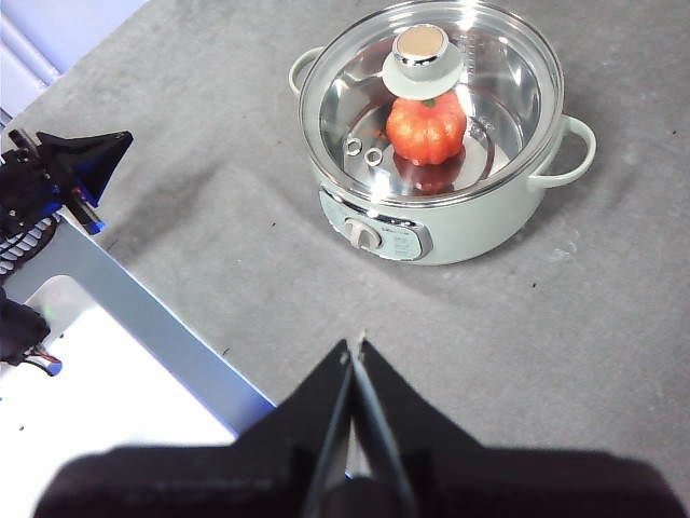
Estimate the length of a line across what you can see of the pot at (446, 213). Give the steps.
True size ≈ 23.5 cm
Edges: (320, 185), (560, 70)
Apparent size = √((560 - 320)² + (185 - 70)²) = 266 px
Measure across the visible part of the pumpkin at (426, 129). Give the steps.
True size ≈ 7.7 cm
Edges: (387, 135), (465, 124)
Apparent size = √((465 - 387)² + (135 - 124)²) = 79 px
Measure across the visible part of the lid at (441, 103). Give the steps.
True size ≈ 23.8 cm
Edges: (300, 103), (561, 103)
Apparent size = 561 - 300 = 261 px
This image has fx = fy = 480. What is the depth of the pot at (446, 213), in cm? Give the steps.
Depth = focal length × true size / apparent size = 480 × 23.5 / 266 = 42.4 cm
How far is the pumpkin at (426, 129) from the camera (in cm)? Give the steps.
Depth = focal length × true size / apparent size = 480 × 7.7 / 79 = 46.8 cm
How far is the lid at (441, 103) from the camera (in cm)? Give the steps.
Depth = focal length × true size / apparent size = 480 × 23.8 / 261 = 43.8 cm
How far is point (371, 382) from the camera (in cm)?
10.3
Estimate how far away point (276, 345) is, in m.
0.52
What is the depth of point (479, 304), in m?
0.50
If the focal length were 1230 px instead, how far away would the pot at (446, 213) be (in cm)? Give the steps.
Depth = focal length × true size / apparent size = 1230 × 23.5 / 266 = 108.7 cm
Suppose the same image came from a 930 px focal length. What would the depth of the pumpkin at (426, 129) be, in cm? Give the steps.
Depth = focal length × true size / apparent size = 930 × 7.7 / 79 = 90.6 cm
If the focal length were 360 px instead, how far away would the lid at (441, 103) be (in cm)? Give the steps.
Depth = focal length × true size / apparent size = 360 × 23.8 / 261 = 32.8 cm
